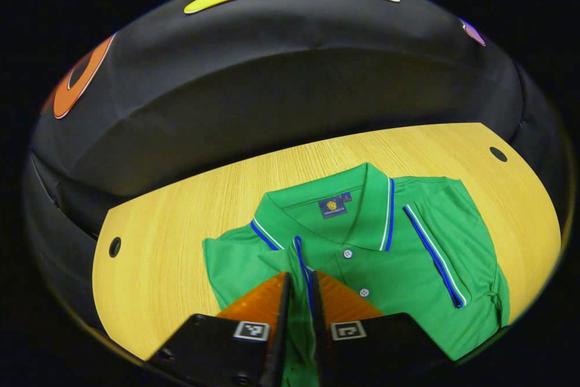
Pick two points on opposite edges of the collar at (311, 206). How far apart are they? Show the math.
Real size ≈ 15.3 cm
Edges: (258, 206), (393, 206)
Size in the image = 393 - 258 = 135 px
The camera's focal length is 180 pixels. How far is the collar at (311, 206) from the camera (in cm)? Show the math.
Depth = focal length * real size / size in the image = 180 * 15.3 / 135 = 20.4 cm
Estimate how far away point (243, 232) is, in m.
0.197
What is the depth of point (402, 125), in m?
0.304
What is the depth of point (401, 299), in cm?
12.0
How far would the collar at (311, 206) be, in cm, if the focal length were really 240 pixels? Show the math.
Depth = focal length * real size / size in the image = 240 * 15.3 / 135 = 27.2 cm
